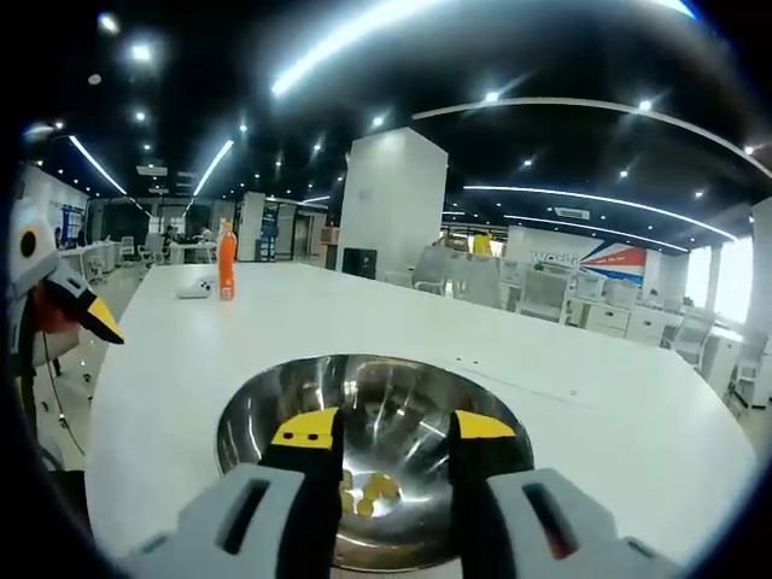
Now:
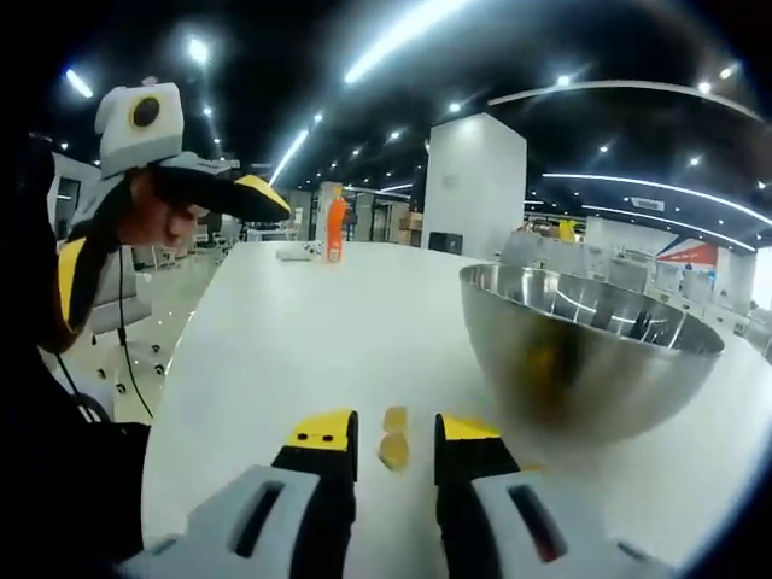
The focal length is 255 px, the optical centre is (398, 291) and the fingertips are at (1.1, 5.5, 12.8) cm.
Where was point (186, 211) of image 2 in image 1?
[70, 316]
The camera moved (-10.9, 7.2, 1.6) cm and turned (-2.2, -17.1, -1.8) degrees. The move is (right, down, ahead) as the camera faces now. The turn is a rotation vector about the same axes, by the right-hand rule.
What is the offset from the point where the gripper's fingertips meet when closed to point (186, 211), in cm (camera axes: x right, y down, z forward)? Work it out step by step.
In image 1: (70, 316)
Lens distortion: too large to triangulate
Depth ≈ 15.0 cm
Right of the camera ≈ -17.8 cm
Down from the camera ≈ -6.7 cm
From the fingertips = (right, down, depth) − fingertips = (-17.8, -6.7, 15.0) − (1.1, 5.5, 12.8) = (-18.9, -12.2, 2.2) cm
If I closed now, would that point be between the fingertips? no
